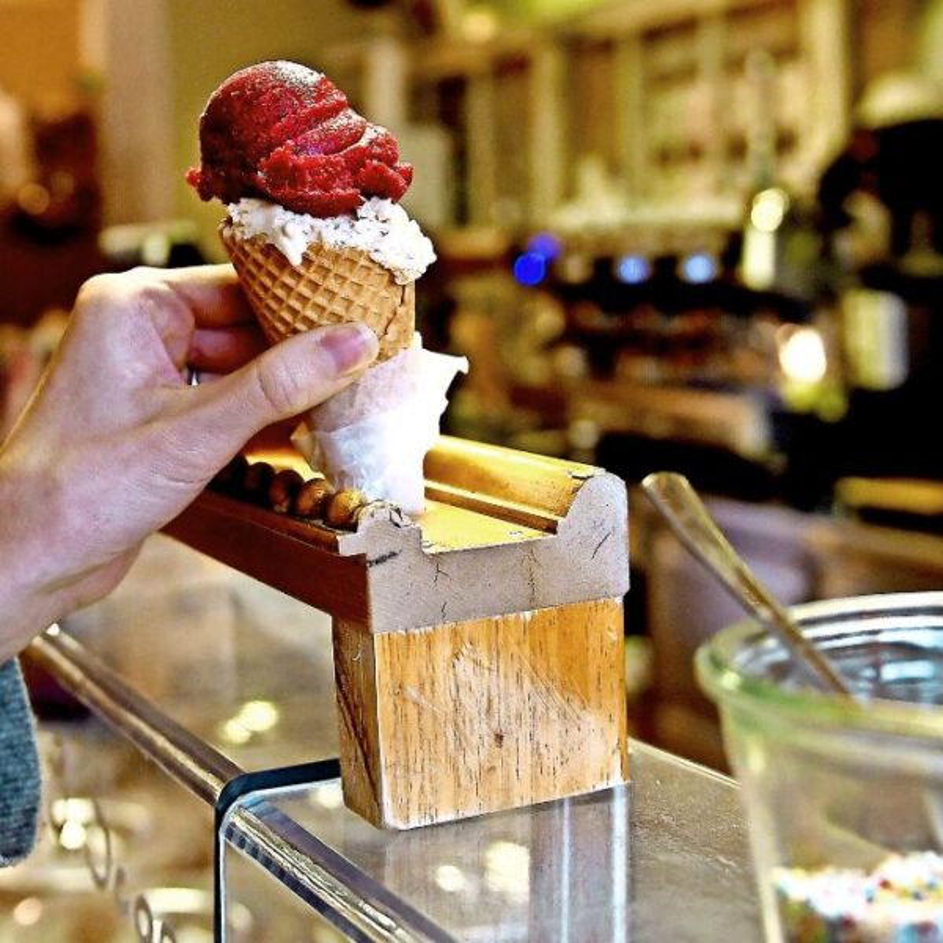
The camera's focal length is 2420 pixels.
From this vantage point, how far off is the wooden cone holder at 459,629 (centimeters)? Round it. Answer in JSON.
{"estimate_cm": 77}
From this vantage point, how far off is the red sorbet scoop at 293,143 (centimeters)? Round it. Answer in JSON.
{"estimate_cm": 79}
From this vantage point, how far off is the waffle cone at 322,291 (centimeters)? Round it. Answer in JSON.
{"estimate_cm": 80}
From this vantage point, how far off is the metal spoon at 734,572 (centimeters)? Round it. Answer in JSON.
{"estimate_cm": 67}
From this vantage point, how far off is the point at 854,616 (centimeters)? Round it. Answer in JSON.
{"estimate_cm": 70}
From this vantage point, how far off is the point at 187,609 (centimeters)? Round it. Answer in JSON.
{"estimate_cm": 107}
